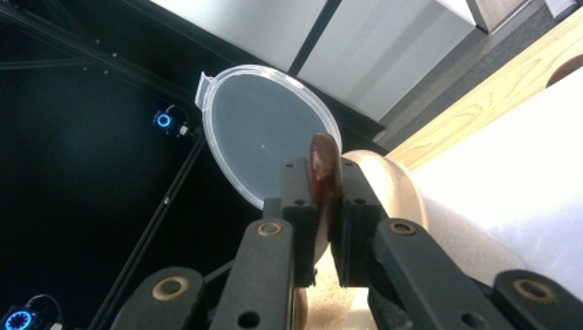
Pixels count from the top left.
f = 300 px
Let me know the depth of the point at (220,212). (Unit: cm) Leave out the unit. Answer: 133.1
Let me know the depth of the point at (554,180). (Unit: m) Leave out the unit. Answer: 0.234
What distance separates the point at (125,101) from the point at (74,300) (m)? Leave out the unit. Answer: 0.841
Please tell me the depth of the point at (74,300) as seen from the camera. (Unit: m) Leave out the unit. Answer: 0.955
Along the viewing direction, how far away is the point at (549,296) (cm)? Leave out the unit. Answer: 5.3
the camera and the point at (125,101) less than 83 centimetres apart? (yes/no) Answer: No
